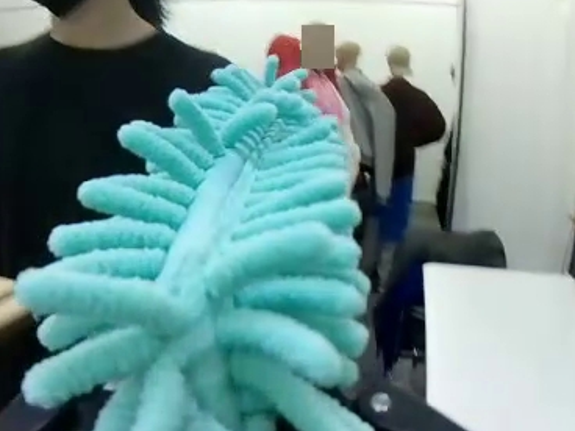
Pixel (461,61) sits 3.5 meters from the camera.
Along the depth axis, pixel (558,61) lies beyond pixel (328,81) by 0.8 meters.
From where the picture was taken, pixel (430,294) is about 1.5 meters away.
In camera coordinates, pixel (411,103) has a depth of 3.3 meters.
